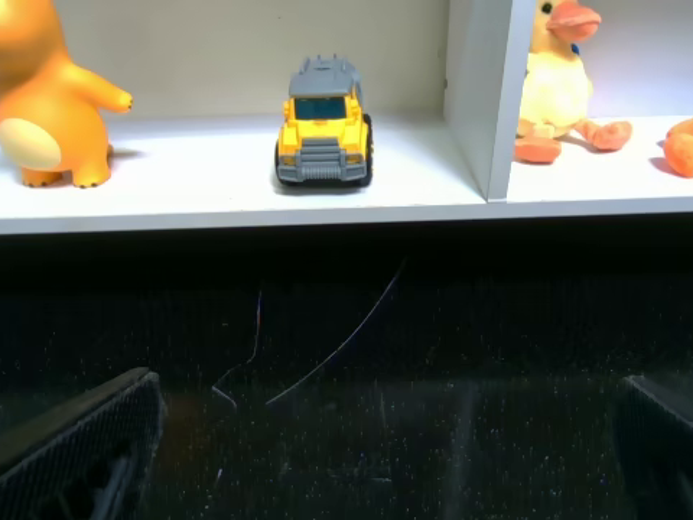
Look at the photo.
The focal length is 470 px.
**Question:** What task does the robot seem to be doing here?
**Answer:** Approaching shelved toys, perhaps to pick one

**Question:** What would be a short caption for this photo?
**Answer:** Colourful toys on a white shelf

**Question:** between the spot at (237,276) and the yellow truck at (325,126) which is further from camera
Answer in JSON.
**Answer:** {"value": "spot at (237,276)"}

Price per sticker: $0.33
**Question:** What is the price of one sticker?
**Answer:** One sticker costs $0.33.

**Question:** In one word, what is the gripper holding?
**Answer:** Nothing

